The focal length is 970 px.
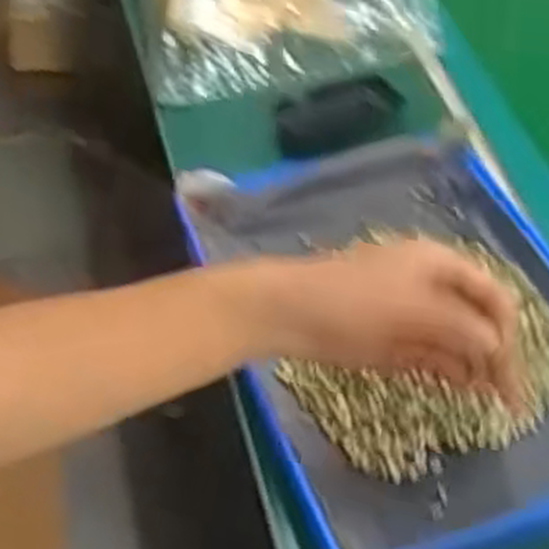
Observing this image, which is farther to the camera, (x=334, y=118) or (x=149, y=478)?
(x=149, y=478)

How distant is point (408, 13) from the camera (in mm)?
898

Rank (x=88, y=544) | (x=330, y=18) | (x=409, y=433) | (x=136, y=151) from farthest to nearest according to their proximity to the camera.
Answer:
1. (x=136, y=151)
2. (x=88, y=544)
3. (x=330, y=18)
4. (x=409, y=433)

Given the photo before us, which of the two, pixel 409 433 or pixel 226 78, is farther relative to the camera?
pixel 226 78

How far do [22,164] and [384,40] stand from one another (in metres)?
1.125

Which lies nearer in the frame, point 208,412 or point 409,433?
point 409,433

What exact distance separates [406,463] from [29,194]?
4.542 ft

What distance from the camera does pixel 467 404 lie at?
0.602 m

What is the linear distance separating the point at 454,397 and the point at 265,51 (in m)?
0.403

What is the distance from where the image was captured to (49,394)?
1.840 ft

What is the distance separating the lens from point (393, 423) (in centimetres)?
59.8

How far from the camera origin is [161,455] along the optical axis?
4.383 feet

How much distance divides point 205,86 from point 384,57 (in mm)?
162

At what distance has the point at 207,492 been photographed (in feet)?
4.311

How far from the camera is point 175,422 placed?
1.386 m

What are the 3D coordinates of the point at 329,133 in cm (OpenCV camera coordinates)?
(4.6, -11.8, 80.8)

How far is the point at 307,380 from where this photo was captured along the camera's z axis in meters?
0.616

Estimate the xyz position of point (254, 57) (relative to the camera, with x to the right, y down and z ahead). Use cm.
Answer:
(-1.7, -19.2, 86.3)

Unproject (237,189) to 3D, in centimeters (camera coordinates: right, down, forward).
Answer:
(-2.6, -6.2, 70.6)

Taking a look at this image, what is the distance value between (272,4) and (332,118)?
13.7 cm

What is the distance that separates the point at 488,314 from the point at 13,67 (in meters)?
1.661

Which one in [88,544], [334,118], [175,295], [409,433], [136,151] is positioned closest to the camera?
[175,295]

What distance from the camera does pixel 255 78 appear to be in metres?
0.850
